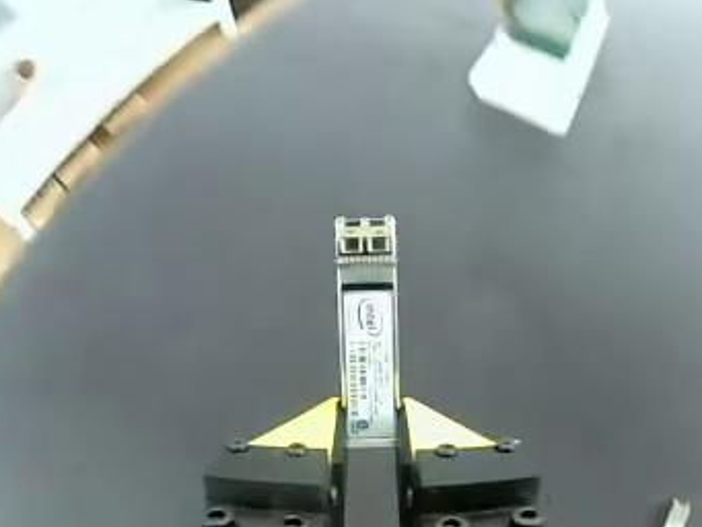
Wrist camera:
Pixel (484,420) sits 0.21 m from the camera.
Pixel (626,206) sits 0.26 m from the camera.
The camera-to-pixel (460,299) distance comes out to 0.24 m.
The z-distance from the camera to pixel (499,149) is 0.29 m.
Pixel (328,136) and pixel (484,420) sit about 0.22 m from each other.
